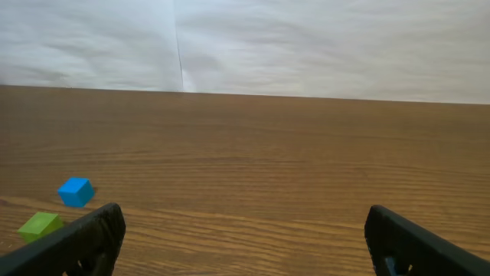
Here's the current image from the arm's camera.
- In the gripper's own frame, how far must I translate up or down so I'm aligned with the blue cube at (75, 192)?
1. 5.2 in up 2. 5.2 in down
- 2
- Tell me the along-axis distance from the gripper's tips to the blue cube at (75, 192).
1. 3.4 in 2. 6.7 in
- 2
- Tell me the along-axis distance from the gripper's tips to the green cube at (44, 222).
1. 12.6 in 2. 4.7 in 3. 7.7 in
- 2
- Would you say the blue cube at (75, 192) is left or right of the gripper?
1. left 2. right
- 1
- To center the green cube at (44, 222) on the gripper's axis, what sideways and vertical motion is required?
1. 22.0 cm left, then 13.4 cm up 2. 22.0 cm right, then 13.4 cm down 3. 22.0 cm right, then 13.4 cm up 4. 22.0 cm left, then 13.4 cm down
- 4
